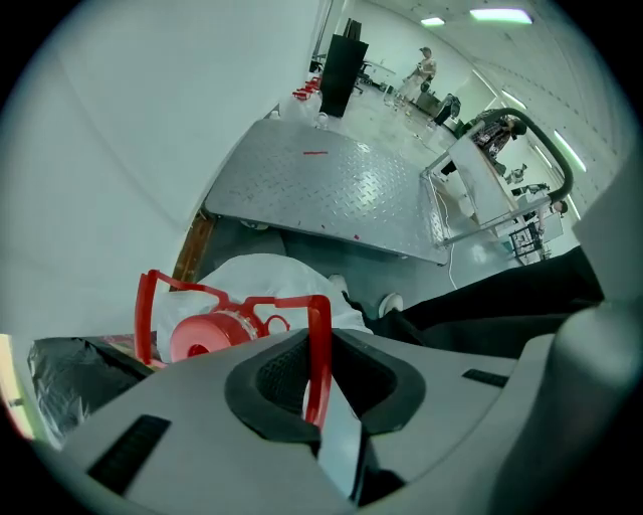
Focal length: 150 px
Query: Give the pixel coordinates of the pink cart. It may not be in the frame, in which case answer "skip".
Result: skip
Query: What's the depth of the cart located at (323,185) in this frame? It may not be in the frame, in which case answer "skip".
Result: 22.1 inches.
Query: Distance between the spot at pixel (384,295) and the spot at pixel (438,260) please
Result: Approximately 12.3 inches.
